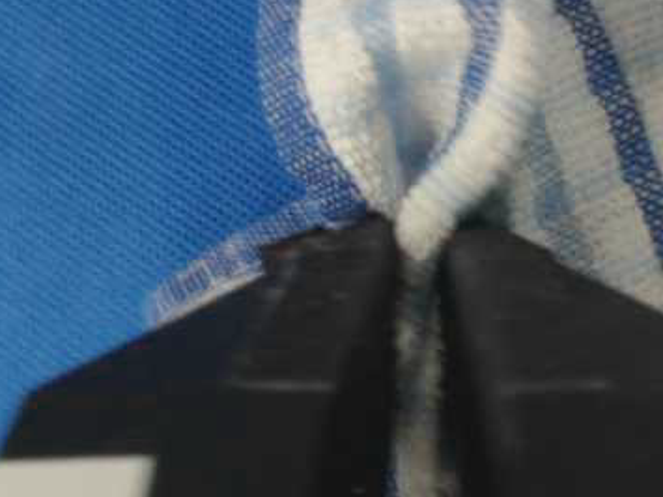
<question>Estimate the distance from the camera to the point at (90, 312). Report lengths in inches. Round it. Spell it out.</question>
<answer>seven inches</answer>
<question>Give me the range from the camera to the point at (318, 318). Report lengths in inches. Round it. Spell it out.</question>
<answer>four inches</answer>
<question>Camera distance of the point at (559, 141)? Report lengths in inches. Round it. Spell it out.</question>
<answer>six inches</answer>
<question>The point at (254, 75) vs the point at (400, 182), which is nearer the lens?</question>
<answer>the point at (400, 182)</answer>
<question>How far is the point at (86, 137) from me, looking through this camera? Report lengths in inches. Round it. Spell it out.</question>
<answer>seven inches</answer>
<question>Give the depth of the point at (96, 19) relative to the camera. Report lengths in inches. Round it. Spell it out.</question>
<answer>seven inches</answer>
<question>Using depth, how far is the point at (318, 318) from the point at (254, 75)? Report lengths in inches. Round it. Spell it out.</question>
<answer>three inches</answer>
